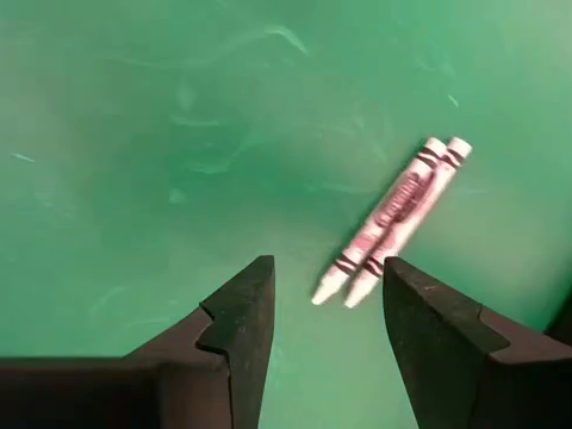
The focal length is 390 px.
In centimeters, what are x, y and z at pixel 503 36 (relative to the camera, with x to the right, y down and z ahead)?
(10.0, -8.2, 17.2)

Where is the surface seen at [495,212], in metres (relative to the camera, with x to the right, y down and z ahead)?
(0.105, -0.001, 0.190)

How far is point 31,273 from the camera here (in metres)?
0.16

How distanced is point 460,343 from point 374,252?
113 mm

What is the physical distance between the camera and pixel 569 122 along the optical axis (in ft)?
0.61

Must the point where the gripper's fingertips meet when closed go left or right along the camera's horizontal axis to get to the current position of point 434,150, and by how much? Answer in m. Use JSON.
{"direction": "right", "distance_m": 0.053}

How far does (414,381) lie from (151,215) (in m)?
0.12

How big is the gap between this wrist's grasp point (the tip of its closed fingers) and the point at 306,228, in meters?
0.07

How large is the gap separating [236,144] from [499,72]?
0.13m

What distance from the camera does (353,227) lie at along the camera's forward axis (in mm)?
181

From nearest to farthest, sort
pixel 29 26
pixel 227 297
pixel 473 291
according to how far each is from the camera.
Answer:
pixel 227 297
pixel 29 26
pixel 473 291

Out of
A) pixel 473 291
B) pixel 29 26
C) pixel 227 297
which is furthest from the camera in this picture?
pixel 473 291

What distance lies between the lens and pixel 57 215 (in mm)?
161

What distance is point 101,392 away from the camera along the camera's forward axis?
0.03 m

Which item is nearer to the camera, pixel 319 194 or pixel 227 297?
pixel 227 297

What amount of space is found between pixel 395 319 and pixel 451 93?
12.3cm

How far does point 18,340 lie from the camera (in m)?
0.17

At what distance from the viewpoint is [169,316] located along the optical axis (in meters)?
0.18

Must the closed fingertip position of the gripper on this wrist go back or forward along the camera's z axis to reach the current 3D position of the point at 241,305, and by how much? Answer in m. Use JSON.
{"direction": "back", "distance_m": 0.034}

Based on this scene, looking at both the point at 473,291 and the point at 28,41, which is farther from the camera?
the point at 473,291

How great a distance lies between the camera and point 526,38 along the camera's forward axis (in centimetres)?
17.3

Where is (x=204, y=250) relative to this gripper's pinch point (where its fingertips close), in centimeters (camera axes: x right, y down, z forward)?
(-5.1, -0.2, 6.4)

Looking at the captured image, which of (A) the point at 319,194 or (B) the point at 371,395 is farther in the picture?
(B) the point at 371,395

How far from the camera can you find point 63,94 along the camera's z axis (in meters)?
0.15

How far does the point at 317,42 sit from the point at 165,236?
0.344ft

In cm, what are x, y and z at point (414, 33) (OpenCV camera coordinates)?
(5.6, -7.9, 16.6)
